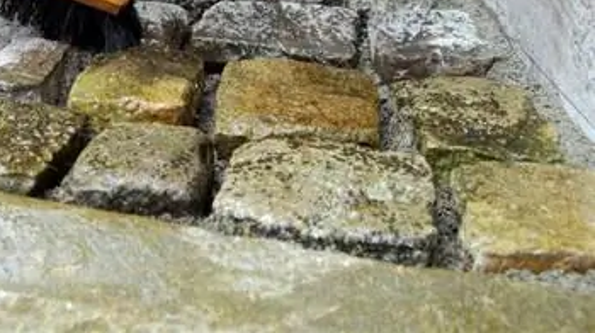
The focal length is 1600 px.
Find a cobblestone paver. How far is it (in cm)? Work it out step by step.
Location: (143, 170)
Endpoints: (62, 182), (211, 165)
Apparent span = √((211 - 62)² + (182 - 165)²) = 150 px
Real span ≈ 12.9 cm
Depth = focal length × real span / apparent span = 1600 × 12.9 / 150 = 137.6 cm
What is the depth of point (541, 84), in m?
1.554
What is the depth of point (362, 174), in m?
1.370
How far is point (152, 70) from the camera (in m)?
1.554
